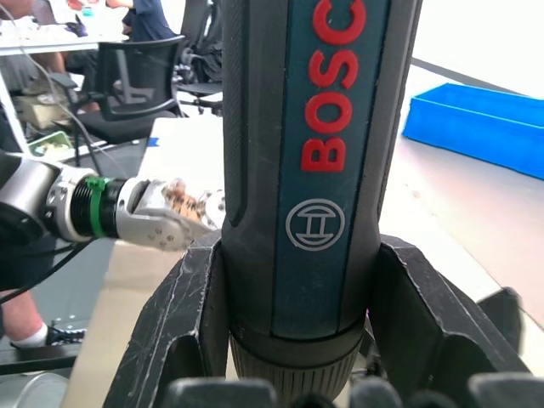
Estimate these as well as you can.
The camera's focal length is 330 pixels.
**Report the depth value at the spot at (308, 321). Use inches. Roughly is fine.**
about 3 inches

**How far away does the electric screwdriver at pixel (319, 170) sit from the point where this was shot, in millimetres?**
about 61 millimetres

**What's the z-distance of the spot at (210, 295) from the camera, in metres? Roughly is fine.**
about 0.07 metres

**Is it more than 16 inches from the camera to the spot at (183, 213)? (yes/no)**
no

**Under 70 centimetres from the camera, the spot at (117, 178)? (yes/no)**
yes

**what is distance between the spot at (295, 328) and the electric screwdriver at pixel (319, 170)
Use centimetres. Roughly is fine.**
about 4 centimetres

